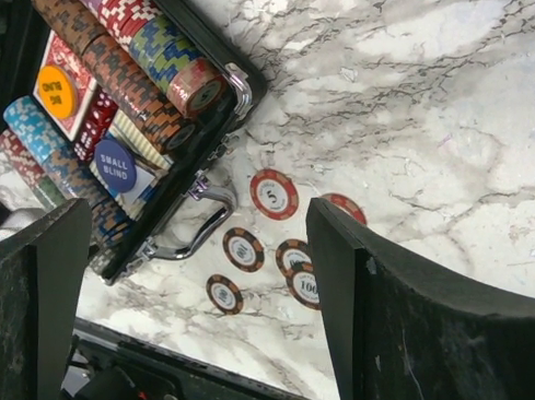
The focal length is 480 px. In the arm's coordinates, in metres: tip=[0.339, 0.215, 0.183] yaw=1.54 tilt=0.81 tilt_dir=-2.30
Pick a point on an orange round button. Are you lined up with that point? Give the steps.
Orange round button: at (55, 85)
Where the gripper would land if lowered straight down: (395, 92)
Error right in the picture ~ -0.280 m
Error up in the picture ~ -0.032 m
Picture right, in the arm's axes = (cos(yaw), sin(yaw)) = (cos(1.54), sin(1.54)) = (0.031, 1.000)
Picture up, in the arm's axes = (-sin(yaw), cos(yaw)) = (-1.000, 0.031)
Move = error right * picture right + error up * picture up = -0.280 * (0.031, 1.000) + (-0.032) * (-1.000, 0.031) = (0.023, -0.281) m
New position = tip + move = (0.339, 0.215) + (0.023, -0.281) = (0.362, -0.066) m
Length of the move = sqrt(0.023**2 + (-0.281)**2) = 0.282 m
Lined up (within 0.02 m)? 0.282 >= 0.02, so no
